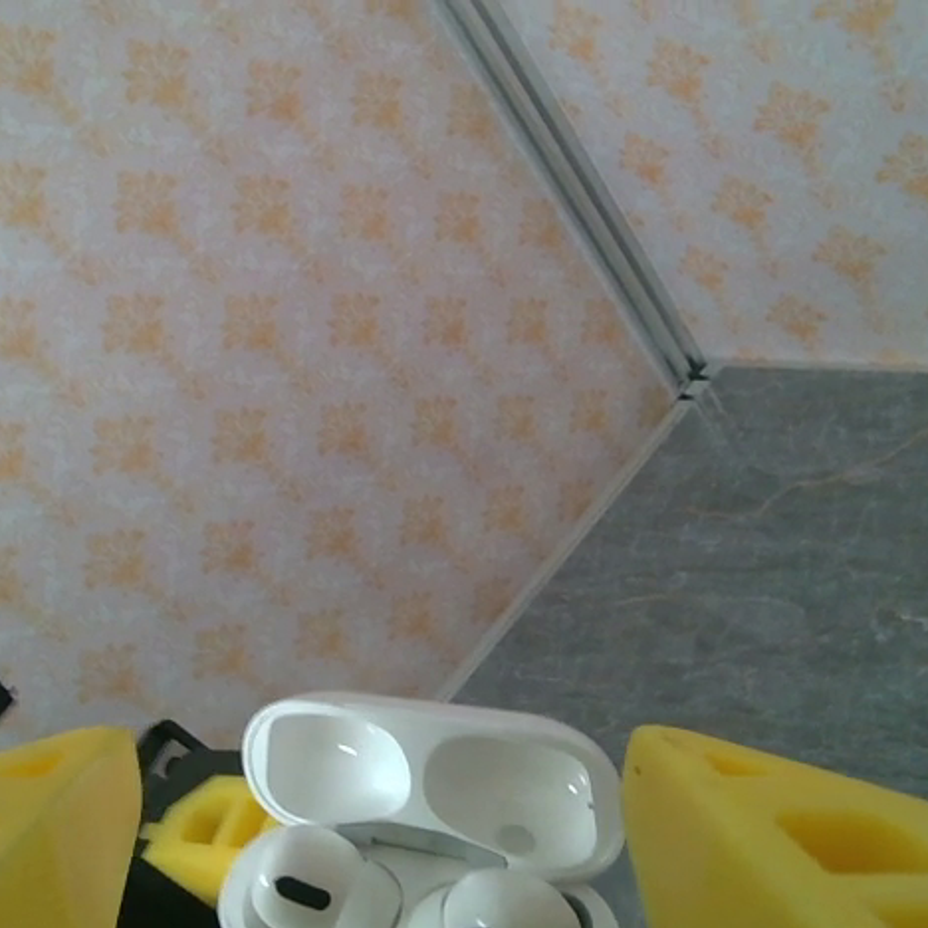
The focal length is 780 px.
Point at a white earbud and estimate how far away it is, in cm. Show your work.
Position in the image: (316, 891)
Opposite edges: (251, 881), (401, 896)
Apparent size = √((401 - 251)² + (896 - 881)²) = 151 px
Physical size ≈ 2.2 cm
Distance from the camera = focal length · physical size / apparent size = 780 · 2.2 / 151 = 11.4 cm
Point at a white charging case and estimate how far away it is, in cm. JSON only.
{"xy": [443, 792], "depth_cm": 11.4}
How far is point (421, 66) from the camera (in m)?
0.69
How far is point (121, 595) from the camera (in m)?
0.63
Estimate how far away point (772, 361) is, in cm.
73.9
